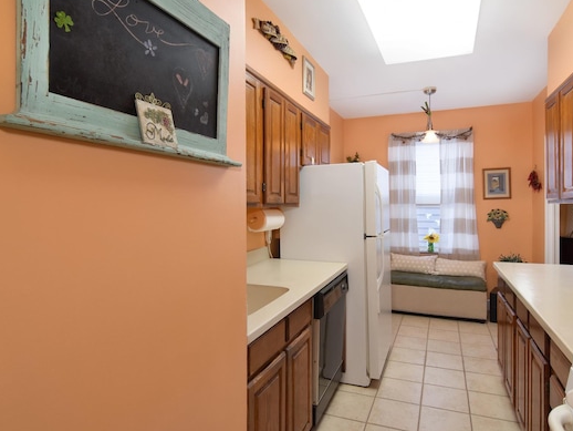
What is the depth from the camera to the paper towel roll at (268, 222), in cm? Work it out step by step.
Edges: (246, 220), (285, 220)
Actual size parallel to the image plane ≈ 27.3 cm
Size in pixels = 285 - 246 = 39 px
Focal length ≈ 330 px
Depth = focal length × actual size / size in pixels = 330 × 27.3 / 39 = 231.0 cm
